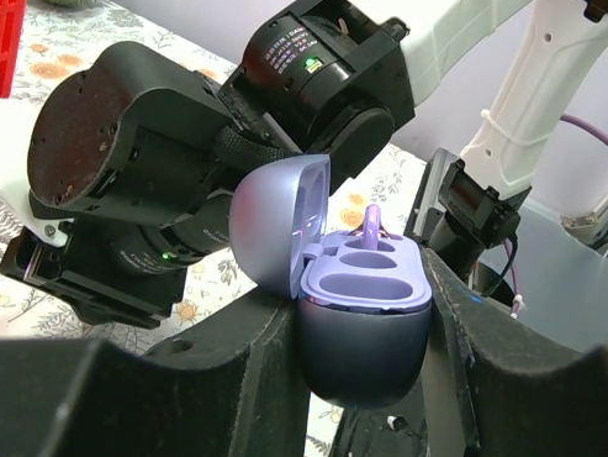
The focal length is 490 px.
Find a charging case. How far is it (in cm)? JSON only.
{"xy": [358, 287], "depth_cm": 9.8}
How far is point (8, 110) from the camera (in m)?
0.242
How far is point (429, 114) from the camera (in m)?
0.805
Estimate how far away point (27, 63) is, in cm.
57.0
